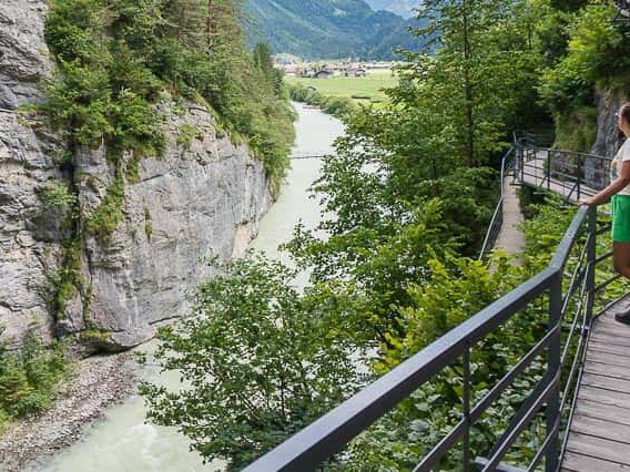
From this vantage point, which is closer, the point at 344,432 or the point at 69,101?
the point at 344,432

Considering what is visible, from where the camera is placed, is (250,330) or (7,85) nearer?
(250,330)

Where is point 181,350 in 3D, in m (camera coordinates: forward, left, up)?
(11.17, 2.68, -2.31)

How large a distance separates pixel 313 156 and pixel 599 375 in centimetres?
4291

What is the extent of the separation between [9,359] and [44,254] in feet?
11.0

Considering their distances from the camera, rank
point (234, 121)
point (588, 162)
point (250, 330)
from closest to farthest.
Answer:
1. point (250, 330)
2. point (588, 162)
3. point (234, 121)

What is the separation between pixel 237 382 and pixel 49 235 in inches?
405

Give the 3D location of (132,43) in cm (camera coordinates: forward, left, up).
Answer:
(2100, 686, 726)

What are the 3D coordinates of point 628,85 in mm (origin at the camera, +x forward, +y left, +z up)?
(12763, -7495, 3595)

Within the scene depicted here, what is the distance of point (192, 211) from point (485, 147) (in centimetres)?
1168

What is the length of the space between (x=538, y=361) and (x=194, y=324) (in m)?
8.52

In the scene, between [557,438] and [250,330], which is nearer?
[557,438]

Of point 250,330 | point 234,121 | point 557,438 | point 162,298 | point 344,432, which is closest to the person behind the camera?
point 344,432

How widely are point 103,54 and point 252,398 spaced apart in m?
13.4

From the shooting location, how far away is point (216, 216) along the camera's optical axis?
23.9 meters

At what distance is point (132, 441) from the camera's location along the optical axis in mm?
14648

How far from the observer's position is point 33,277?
17189 millimetres

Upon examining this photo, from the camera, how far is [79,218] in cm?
1803

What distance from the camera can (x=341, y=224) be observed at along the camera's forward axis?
645 inches

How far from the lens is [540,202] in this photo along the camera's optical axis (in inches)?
573

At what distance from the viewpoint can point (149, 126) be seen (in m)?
19.4

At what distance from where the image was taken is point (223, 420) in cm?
1009

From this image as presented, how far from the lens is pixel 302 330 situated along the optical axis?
36.1ft
